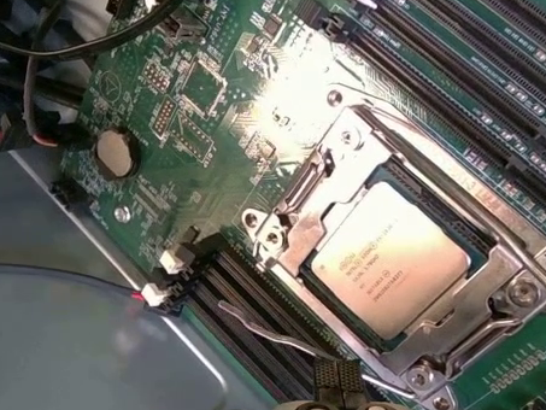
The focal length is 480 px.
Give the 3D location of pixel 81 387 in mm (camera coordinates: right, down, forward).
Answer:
(-69, 65, 170)

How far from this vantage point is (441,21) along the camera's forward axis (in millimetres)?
131

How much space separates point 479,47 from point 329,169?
0.184 feet

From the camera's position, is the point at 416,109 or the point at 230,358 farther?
the point at 230,358

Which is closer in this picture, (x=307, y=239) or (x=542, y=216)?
(x=542, y=216)

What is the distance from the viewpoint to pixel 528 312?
0.437 ft

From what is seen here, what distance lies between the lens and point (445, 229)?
14.0 centimetres

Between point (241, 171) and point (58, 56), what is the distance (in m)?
0.074

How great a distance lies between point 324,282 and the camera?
0.163 meters

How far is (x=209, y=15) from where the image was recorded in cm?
17.3

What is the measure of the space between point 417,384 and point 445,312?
0.097 ft

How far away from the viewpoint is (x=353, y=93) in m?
0.151

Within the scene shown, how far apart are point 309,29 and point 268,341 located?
0.383 feet

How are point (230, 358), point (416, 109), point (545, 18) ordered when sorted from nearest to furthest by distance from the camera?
1. point (545, 18)
2. point (416, 109)
3. point (230, 358)

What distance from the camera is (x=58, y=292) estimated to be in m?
0.195

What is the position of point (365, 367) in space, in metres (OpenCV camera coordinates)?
(0.034, 0.060, 0.171)

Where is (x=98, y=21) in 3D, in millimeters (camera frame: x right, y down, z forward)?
(-78, -82, 220)

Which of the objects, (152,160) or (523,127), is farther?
(152,160)

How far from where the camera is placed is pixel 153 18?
15.9cm

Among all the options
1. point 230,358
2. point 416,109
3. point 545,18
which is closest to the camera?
point 545,18

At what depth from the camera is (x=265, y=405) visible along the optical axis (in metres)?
0.199

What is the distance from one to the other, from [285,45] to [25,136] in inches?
4.63

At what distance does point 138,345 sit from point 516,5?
177 millimetres
